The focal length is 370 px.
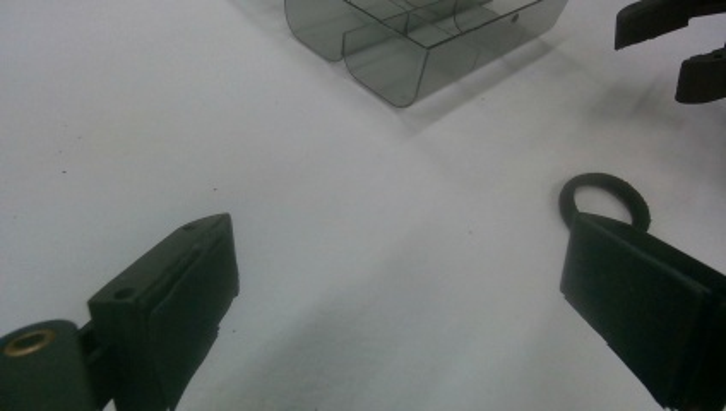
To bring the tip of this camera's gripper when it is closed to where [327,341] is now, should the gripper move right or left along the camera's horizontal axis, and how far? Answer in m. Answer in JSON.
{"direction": "left", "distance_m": 0.023}

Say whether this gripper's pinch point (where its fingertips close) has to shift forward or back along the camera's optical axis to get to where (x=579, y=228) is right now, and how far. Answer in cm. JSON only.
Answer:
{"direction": "back", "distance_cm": 2.7}

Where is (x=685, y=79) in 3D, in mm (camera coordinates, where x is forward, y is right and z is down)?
(180, 157, -62)

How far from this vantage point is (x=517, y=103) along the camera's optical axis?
250mm

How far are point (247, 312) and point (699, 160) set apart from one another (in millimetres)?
286

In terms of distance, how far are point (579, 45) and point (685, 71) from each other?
0.162 metres

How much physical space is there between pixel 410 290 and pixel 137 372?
0.360ft

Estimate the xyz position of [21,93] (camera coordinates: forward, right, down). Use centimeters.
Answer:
(19.7, -18.2, -6.0)

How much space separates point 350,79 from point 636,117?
202 mm

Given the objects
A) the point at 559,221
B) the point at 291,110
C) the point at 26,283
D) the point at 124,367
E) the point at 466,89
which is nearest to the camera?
the point at 124,367

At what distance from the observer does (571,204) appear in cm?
19.5

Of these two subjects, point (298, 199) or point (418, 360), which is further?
point (298, 199)

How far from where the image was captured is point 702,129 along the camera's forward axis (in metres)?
0.260

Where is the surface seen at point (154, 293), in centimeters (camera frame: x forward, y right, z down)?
(6.3, -3.6, 1.5)

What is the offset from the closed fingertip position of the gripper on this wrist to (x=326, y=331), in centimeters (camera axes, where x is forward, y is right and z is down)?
(2.6, -2.4, 4.0)

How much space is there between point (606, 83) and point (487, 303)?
9.08 inches

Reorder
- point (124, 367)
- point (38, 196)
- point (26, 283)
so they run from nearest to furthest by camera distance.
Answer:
point (124, 367) → point (26, 283) → point (38, 196)

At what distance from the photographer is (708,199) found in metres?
0.214

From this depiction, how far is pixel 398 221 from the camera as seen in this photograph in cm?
17.6

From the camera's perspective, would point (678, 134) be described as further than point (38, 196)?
Yes

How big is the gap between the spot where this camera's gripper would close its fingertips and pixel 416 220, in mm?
66

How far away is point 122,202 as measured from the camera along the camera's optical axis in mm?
163

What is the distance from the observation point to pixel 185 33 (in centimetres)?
25.2

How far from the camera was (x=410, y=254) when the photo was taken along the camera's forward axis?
165 millimetres

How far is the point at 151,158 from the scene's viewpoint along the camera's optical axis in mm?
180

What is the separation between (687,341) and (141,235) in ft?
0.569

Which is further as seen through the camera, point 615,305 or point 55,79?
point 55,79
